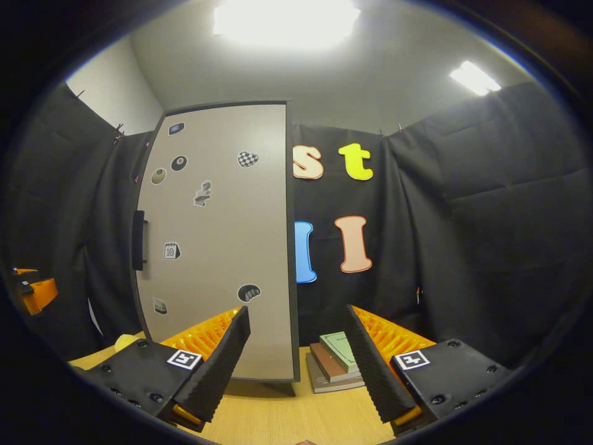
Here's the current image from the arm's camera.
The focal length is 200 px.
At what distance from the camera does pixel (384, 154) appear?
~1053 mm
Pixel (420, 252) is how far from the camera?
~768 mm
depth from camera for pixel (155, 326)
~319 mm
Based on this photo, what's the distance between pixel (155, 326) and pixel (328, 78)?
~2680 mm
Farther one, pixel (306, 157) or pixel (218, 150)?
pixel (306, 157)
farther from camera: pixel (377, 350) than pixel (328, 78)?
no
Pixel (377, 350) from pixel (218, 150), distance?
~476 mm
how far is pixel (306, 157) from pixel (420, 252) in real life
~813 mm
